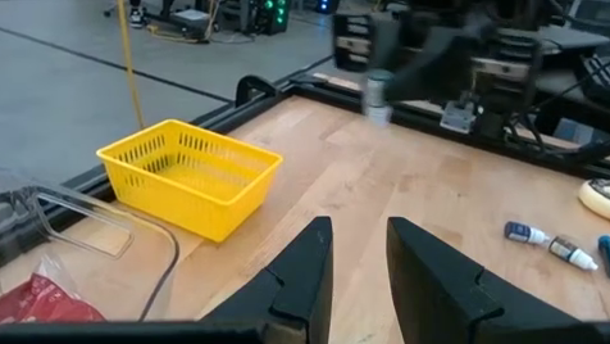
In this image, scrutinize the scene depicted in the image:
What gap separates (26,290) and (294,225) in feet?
0.77

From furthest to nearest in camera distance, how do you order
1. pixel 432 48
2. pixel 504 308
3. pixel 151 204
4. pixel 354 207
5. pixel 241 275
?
pixel 354 207, pixel 151 204, pixel 241 275, pixel 432 48, pixel 504 308

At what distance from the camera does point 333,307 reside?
351 mm

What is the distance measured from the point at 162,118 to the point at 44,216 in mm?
2263

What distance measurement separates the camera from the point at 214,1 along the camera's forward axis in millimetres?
4155

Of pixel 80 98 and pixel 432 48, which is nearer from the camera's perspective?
pixel 432 48

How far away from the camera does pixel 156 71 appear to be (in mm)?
3188

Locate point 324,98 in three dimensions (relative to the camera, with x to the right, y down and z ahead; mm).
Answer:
(38, -138, 773)

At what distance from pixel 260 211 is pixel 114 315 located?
7.03 inches

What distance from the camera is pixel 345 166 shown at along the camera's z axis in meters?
0.57

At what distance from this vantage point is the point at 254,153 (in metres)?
0.46

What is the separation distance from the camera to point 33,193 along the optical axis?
388mm

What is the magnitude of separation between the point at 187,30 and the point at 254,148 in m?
3.99

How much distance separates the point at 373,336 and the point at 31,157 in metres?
2.11

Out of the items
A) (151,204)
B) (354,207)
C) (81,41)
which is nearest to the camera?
(151,204)

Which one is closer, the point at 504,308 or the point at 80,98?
the point at 504,308

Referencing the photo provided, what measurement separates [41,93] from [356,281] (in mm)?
2819

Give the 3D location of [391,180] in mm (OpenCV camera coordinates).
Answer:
(117, 11, 555)

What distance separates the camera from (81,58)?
3.19 m

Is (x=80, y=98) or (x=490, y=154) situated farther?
(x=80, y=98)

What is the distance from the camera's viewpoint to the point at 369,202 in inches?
19.65

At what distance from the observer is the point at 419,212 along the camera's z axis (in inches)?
19.57

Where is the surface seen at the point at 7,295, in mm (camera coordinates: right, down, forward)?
(-199, 83, 285)
